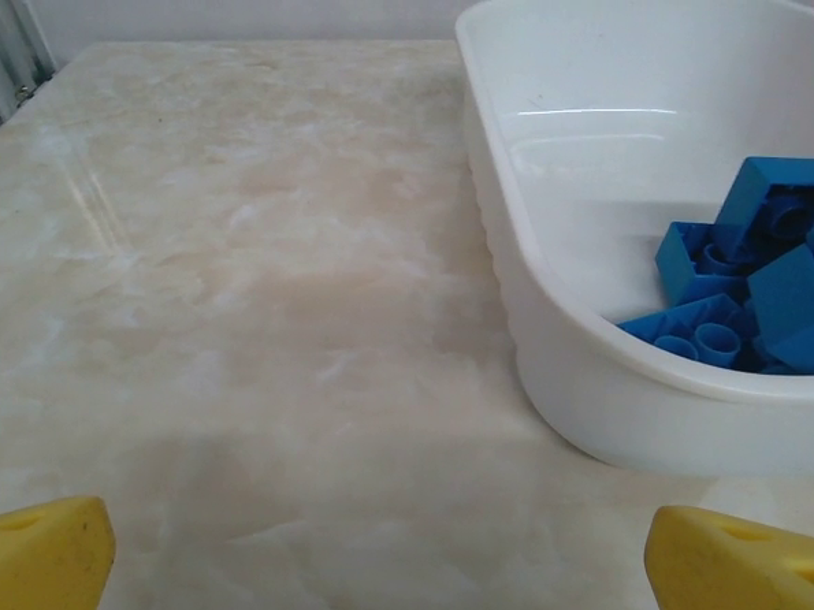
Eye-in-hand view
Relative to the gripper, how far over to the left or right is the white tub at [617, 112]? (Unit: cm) 13.1 to the right
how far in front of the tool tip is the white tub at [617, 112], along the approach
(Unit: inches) 9.9
